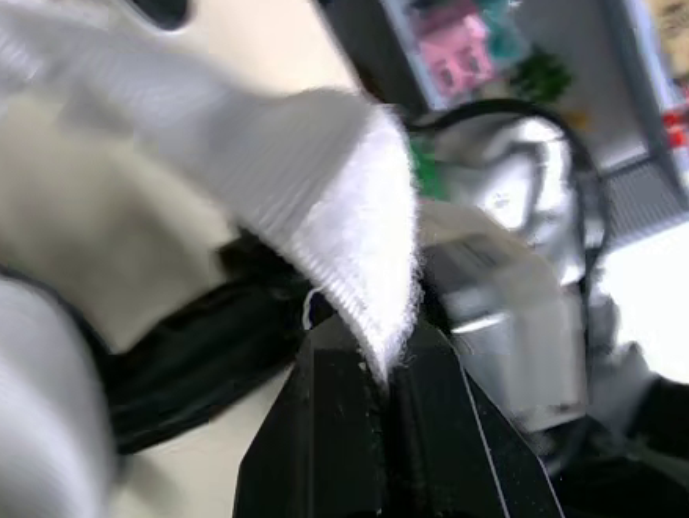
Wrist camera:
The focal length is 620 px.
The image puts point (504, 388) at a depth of 13 cm.
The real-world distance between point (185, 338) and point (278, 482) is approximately 10 cm.
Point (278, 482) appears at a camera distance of 6 cm.
